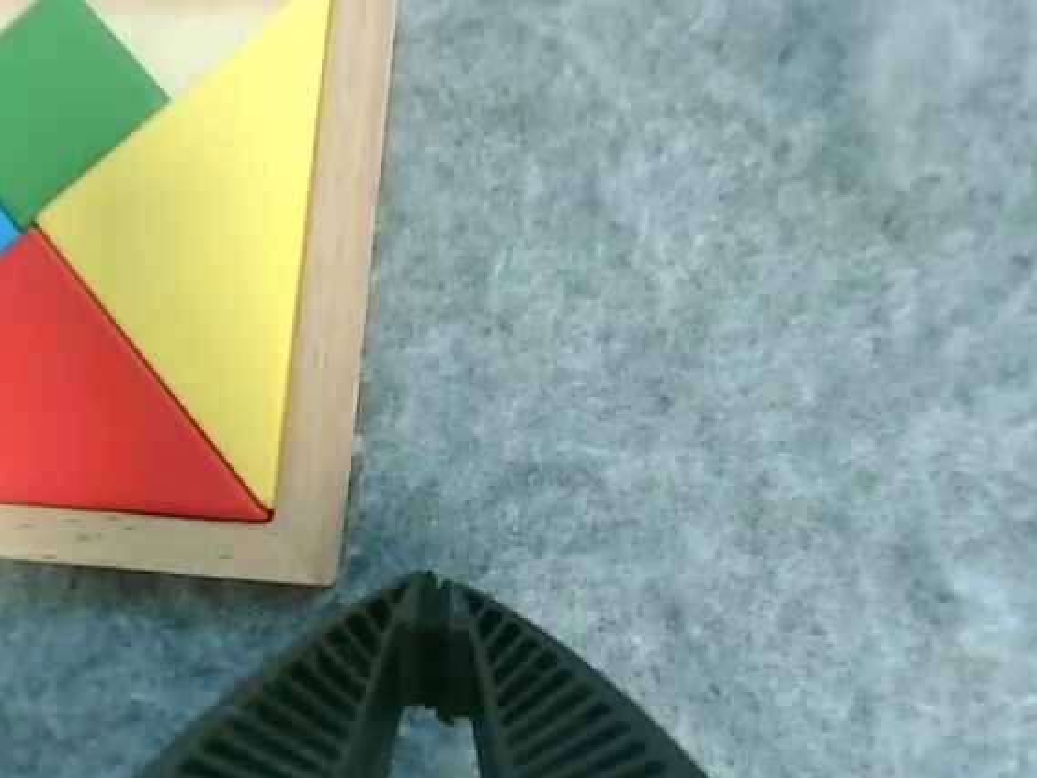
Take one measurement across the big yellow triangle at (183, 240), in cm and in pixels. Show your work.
Physical span: about 4.7 cm
Edge pixels: (40, 224), (301, 254)
Span in the image = sqrt((301 - 40)^2 + (254 - 224)^2) = 263 px
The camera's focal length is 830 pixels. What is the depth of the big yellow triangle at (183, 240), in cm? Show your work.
Depth = focal length * physical span / span in the image = 830 * 4.7 / 263 = 14.8 cm
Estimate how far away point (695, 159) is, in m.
0.146
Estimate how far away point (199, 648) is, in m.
0.141
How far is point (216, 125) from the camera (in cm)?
14.5
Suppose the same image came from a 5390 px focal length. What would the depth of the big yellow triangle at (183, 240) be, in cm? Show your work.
Depth = focal length * physical span / span in the image = 5390 * 4.7 / 263 = 96.3 cm
